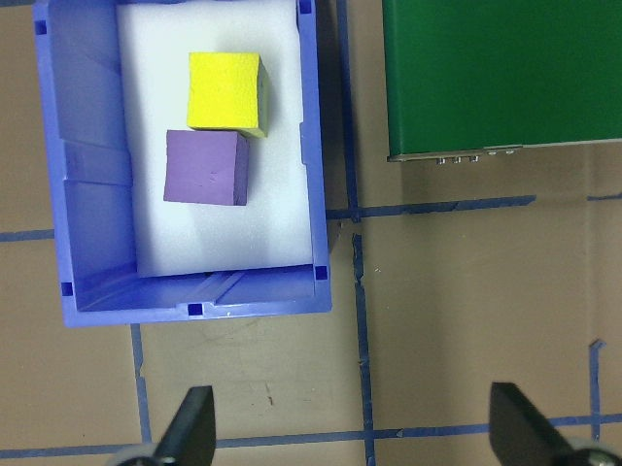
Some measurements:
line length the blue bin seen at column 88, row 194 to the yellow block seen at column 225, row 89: 141 mm.
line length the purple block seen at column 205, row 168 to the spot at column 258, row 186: 74 mm.
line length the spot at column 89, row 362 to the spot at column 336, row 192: 324 mm.
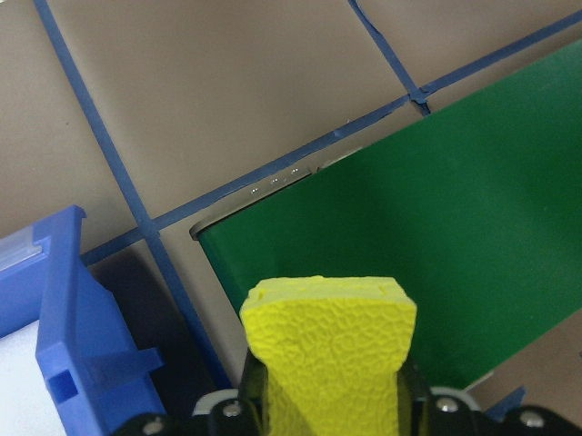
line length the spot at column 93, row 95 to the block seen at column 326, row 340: 296 mm.
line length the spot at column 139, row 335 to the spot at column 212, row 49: 236 mm.
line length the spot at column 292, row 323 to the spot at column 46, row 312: 112 mm.
